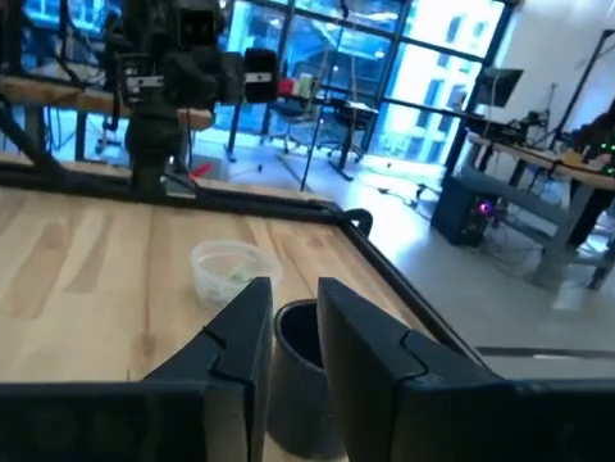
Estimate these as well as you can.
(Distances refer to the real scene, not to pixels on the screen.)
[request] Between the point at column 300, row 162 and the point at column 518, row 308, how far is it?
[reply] 2.54 m.
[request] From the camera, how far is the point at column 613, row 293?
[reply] 3.33 m.
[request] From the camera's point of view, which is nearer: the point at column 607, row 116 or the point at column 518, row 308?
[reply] The point at column 518, row 308.
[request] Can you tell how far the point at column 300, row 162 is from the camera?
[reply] 4.46 m.
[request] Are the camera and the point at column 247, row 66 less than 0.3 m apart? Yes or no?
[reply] No.
